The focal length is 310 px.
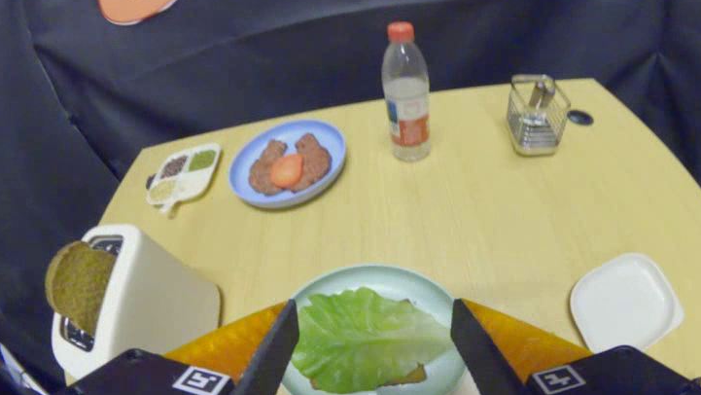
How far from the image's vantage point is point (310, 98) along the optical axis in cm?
76.9

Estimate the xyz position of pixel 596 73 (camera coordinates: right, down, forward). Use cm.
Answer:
(73.4, -41.1, 64.6)

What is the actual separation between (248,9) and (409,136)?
52.2 centimetres

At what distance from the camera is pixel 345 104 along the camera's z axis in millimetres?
788

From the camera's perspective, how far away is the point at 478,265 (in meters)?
0.347

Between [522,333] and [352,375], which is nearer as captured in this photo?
[522,333]

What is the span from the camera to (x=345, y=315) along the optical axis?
0.313m

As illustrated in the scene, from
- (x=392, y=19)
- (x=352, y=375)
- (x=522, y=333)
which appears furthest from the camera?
(x=392, y=19)

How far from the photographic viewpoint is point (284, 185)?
0.491 metres

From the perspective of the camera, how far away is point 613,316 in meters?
0.229

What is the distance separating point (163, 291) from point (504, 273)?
377 mm

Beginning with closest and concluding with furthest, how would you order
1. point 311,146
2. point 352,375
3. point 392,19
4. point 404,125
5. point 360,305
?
point 352,375, point 360,305, point 404,125, point 311,146, point 392,19

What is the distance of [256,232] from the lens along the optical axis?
46.3cm

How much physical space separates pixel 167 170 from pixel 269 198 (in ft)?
0.963

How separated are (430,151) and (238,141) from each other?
0.407 meters

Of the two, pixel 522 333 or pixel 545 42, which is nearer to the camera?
pixel 522 333

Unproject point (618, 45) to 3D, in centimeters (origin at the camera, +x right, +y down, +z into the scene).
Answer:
(78.8, -49.8, 54.6)

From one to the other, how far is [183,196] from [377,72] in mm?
550

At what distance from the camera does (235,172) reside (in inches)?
21.16

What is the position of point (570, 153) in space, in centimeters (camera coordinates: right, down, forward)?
(36.3, -7.7, 42.2)

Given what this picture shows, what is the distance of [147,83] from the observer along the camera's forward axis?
664mm

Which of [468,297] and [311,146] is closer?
[468,297]

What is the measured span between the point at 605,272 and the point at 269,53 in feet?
2.663
